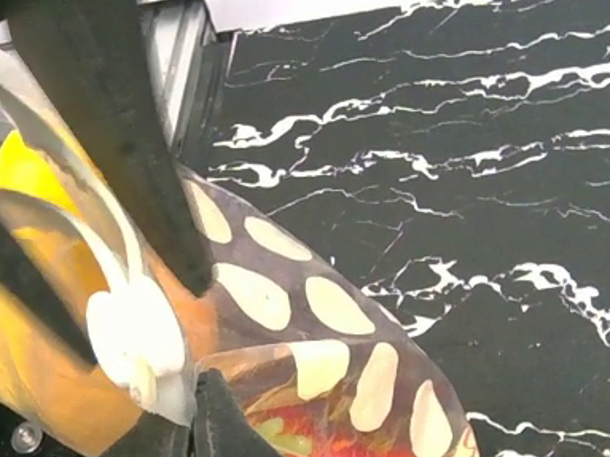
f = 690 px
Prompt: is the point at (370,7) nearer to camera compared to the point at (572,279)
Response: no

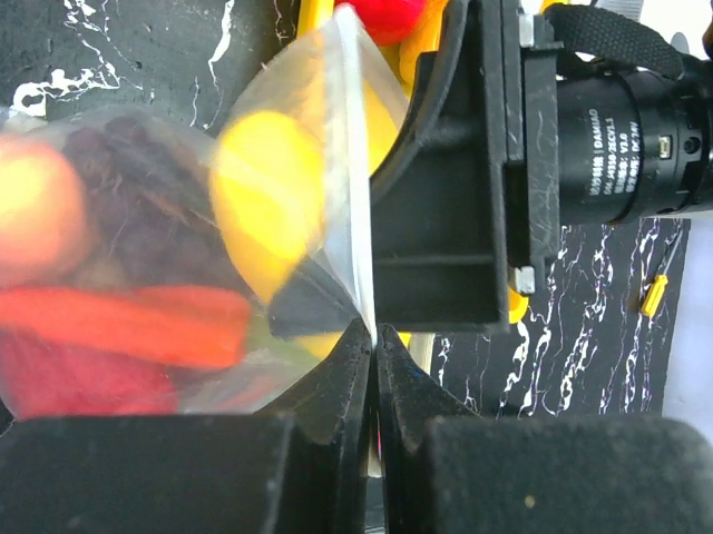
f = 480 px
Prompt: is the point at (265,280) nearer to camera compared to the point at (426,392)
Response: no

